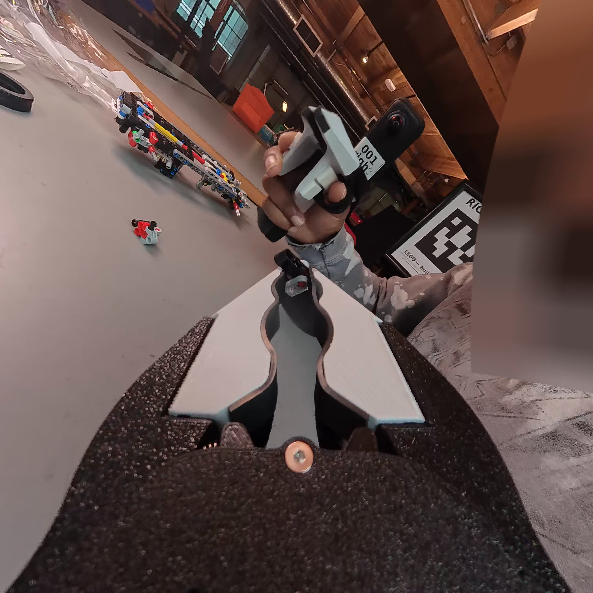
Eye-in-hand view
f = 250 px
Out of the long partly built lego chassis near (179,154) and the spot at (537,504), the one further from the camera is the long partly built lego chassis near (179,154).
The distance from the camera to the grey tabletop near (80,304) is 16.3 centimeters.
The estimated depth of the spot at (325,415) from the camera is 7.5 centimeters.
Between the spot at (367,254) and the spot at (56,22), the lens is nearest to the spot at (56,22).
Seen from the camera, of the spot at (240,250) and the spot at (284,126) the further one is the spot at (284,126).
